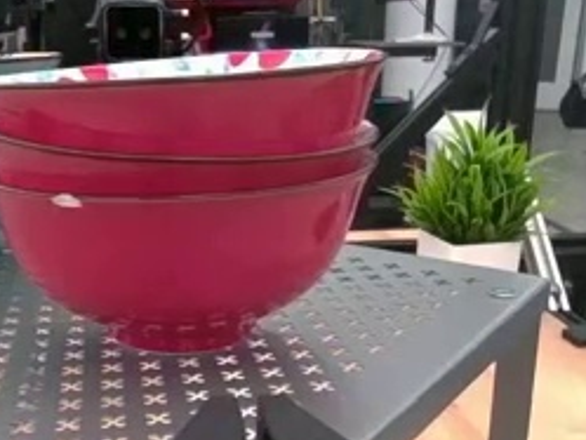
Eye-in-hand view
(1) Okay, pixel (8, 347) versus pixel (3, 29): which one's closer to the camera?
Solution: Pixel (8, 347)
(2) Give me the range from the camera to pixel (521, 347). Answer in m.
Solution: About 0.291 m
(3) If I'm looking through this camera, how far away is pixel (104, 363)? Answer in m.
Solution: About 0.210 m
